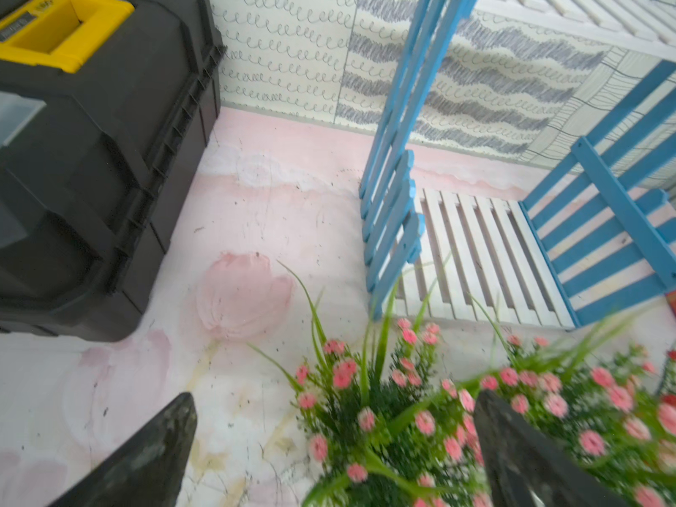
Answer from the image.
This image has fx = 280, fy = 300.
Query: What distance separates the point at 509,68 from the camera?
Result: 0.472 metres
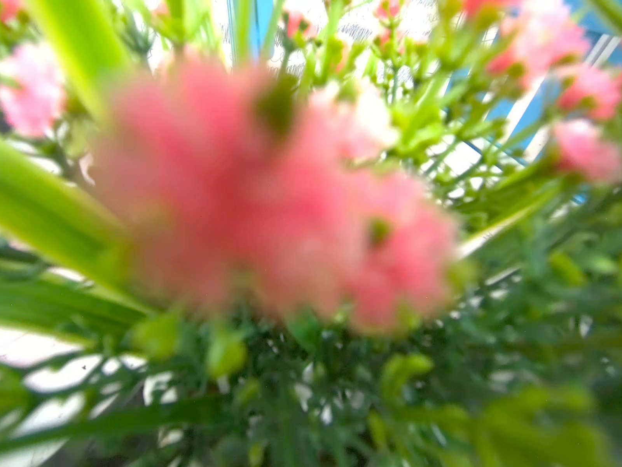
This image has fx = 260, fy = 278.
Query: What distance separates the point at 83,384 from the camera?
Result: 0.095 metres
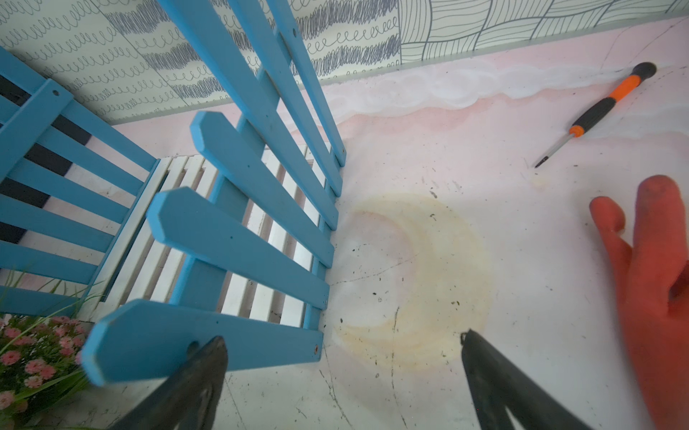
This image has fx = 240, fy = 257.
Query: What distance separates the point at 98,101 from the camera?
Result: 0.485 metres
